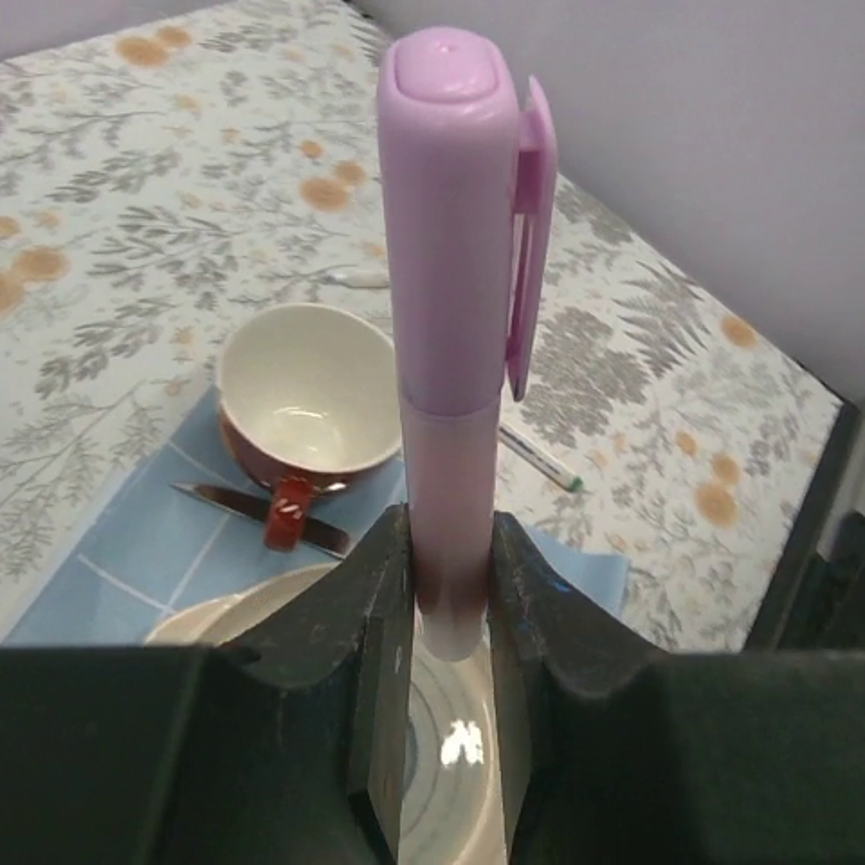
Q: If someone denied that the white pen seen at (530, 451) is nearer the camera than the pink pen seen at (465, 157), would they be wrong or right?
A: right
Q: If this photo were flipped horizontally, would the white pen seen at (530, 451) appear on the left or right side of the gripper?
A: left
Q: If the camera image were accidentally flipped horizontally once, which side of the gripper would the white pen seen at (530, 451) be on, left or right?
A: left
